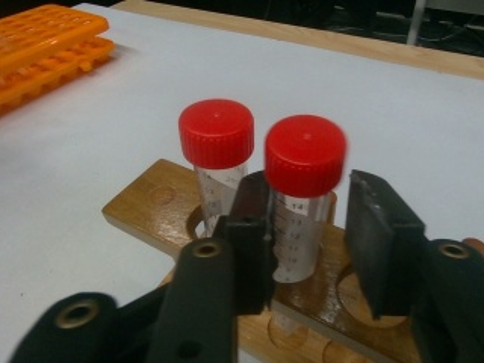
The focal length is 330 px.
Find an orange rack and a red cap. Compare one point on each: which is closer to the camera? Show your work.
Orange rack: pixel (29, 50), depth ~ 33.2 cm
Red cap: pixel (306, 145), depth ~ 6.9 cm
Compare the depths: 6.9 < 33.2
Answer: red cap
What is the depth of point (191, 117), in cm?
8.9
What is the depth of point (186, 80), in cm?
36.5
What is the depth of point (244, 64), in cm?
38.6
